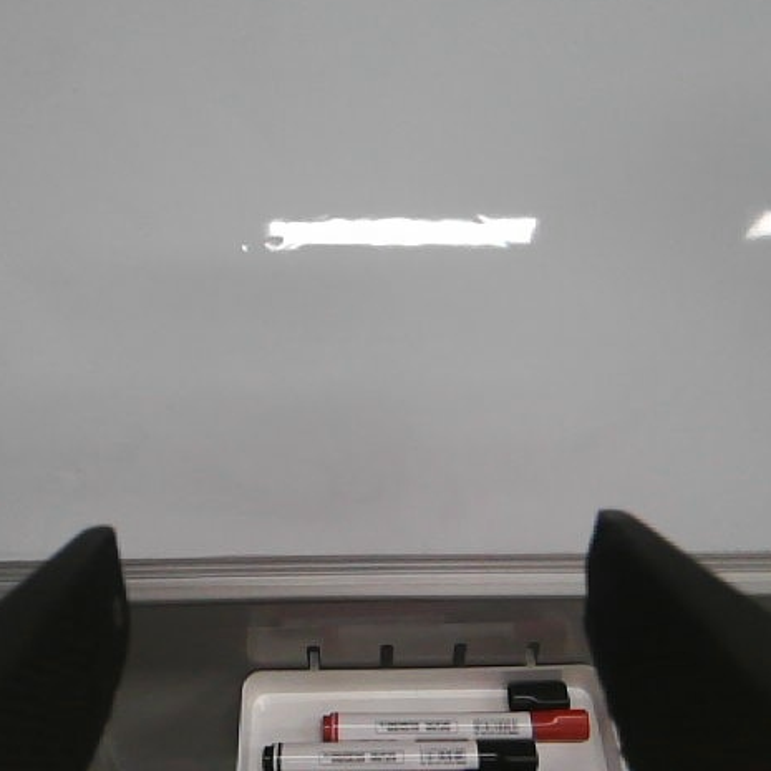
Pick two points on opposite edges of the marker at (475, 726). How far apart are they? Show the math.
Physical span ≈ 14.1 cm
Edge pixels: (322, 726), (587, 726)
Span in pixels = 587 - 322 = 265 px
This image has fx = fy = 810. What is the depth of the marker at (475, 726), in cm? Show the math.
Distance from the camera = focal length × physical span / span in pixels = 810 × 14.1 / 265 = 43.1 cm
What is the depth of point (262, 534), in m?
0.338
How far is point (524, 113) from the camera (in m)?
0.312
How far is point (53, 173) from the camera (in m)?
0.316
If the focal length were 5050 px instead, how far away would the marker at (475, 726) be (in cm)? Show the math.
Distance from the camera = focal length × physical span / span in pixels = 5050 × 14.1 / 265 = 268.7 cm
